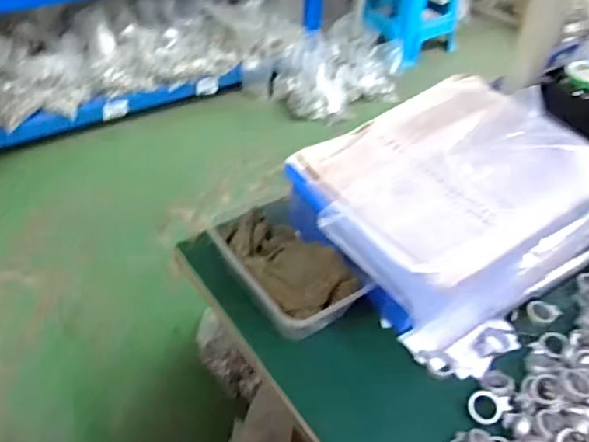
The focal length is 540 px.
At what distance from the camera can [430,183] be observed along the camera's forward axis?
574 millimetres

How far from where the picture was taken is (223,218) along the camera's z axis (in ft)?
1.852

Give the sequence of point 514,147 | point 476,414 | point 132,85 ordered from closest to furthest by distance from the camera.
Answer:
point 476,414, point 514,147, point 132,85

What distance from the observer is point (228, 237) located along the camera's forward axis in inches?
22.24

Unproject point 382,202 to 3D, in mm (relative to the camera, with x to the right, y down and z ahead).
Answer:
(86, -20, 551)

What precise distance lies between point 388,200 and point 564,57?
0.514 metres

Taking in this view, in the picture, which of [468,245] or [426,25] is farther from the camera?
[426,25]

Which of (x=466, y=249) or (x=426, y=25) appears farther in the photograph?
(x=426, y=25)

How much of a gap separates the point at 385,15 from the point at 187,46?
114.2 centimetres

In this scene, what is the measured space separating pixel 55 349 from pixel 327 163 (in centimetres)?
100.1

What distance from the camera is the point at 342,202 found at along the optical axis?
0.542 metres

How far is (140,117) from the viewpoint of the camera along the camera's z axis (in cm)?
211.1

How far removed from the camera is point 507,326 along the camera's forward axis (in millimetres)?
562

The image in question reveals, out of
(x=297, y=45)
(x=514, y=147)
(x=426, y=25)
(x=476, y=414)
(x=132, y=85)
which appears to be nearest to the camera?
(x=476, y=414)

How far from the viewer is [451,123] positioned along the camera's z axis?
627 mm

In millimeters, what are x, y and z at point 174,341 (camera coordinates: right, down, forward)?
(-301, 295, 1356)

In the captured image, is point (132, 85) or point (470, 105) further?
point (132, 85)

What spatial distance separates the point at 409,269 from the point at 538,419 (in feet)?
0.499

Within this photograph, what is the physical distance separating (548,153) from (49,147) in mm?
1786

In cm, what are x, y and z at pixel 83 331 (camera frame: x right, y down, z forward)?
(-53.4, 27.5, 135.4)

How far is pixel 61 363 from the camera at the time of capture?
126.6 cm

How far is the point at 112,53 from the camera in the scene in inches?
71.97

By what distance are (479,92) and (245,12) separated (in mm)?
1603
